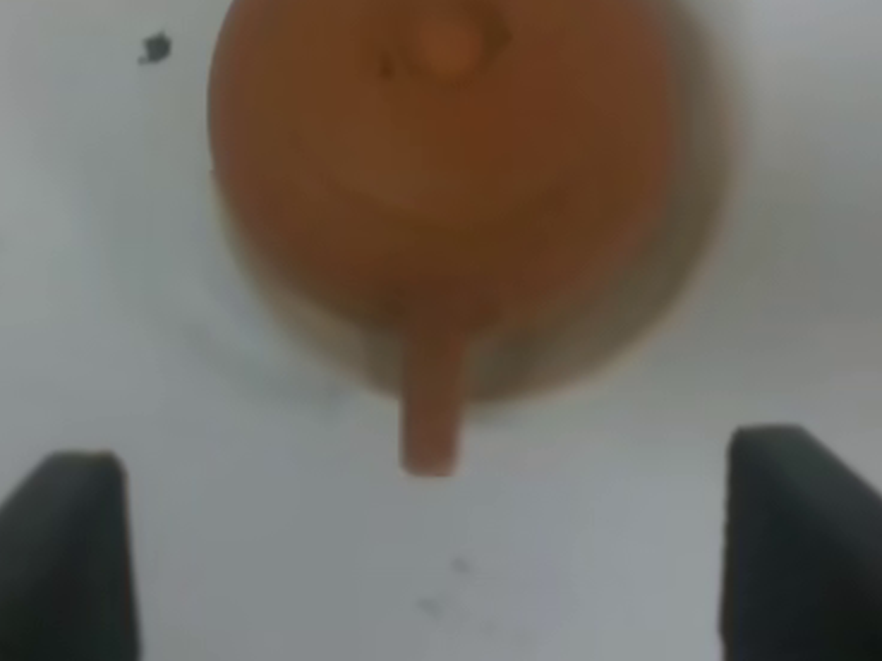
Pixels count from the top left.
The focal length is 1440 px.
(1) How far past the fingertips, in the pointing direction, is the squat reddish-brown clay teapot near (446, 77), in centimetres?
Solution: 12
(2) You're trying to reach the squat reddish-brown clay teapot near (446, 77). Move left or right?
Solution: right
